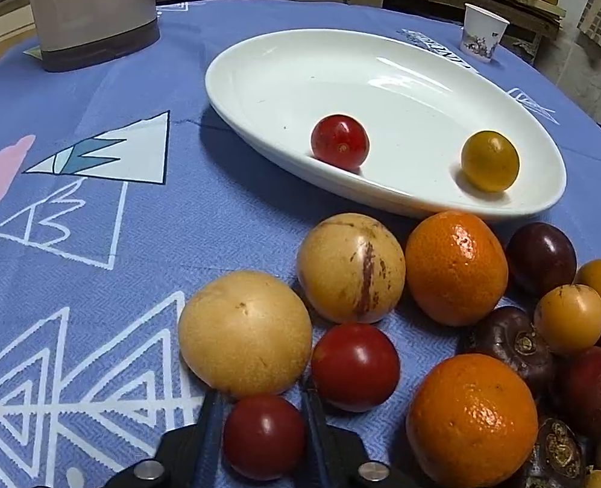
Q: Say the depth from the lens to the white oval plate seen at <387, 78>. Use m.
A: 0.315 m
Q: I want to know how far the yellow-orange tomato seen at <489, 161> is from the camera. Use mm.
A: 193 mm
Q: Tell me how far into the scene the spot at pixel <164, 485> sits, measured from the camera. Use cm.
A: 6.5 cm
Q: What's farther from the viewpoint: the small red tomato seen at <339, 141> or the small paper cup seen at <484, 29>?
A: the small paper cup
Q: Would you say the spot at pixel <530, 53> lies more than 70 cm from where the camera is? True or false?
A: true
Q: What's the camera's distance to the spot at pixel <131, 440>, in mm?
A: 105 mm
